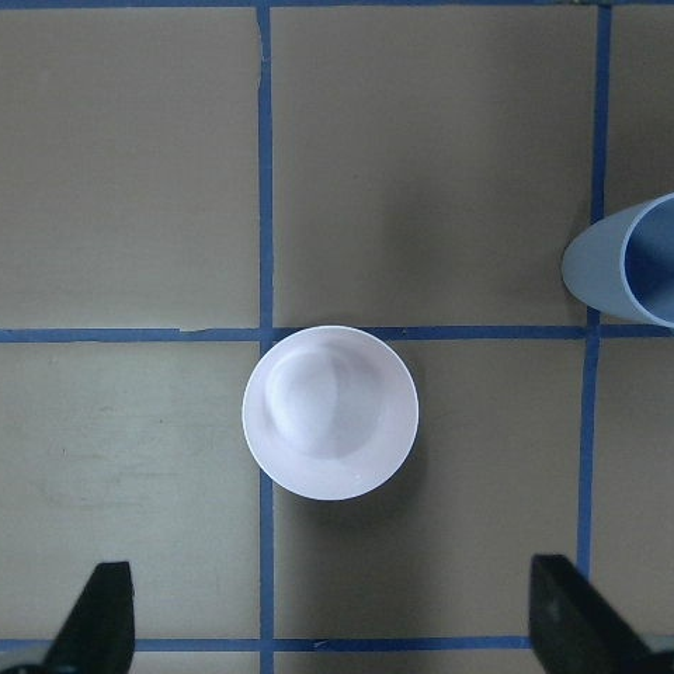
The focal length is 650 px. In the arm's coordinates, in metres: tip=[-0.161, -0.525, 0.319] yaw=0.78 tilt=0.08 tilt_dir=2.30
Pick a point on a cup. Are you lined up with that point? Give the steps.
Cup: at (645, 266)
Going straight down, the gripper lands at: (295, 404)
Gap right in the picture ≈ 0.248 m
Gap up in the picture ≈ 0.095 m
Picture right, in the arm's axes = (cos(yaw), sin(yaw)) = (cos(0.78), sin(0.78)) = (0.711, 0.703)
Picture up, in the arm's axes = (-sin(yaw), cos(yaw)) = (-0.703, 0.711)
Move = gap right * picture right + gap up * picture up = 0.248 * (0.711, 0.703) + 0.095 * (-0.703, 0.711) = (0.110, 0.242) m
Goal = tip + move = (-0.161, -0.525) + (0.110, 0.242) = (-0.051, -0.283) m
Length of the move = sqrt(0.110^2 + 0.242^2) = 0.266 m
Lined up (within 0.02 m)? 0.266 >= 0.02, so no
